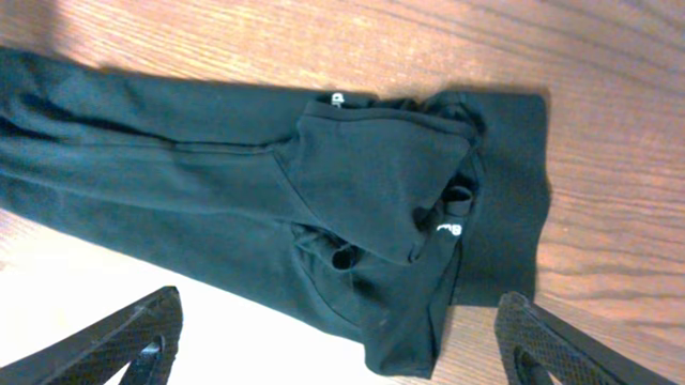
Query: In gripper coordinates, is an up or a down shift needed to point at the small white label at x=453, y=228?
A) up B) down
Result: B)
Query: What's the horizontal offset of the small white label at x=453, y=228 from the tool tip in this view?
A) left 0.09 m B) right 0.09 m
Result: B)
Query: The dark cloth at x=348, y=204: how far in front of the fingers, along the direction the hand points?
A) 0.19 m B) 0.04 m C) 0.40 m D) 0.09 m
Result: A)
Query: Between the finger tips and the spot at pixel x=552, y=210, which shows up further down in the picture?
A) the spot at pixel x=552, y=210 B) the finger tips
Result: B)
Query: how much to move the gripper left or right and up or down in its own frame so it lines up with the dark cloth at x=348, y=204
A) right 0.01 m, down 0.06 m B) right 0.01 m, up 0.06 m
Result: A)
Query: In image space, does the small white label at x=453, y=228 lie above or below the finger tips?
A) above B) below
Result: A)
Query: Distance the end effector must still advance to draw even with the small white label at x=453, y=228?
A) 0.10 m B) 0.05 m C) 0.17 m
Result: C)
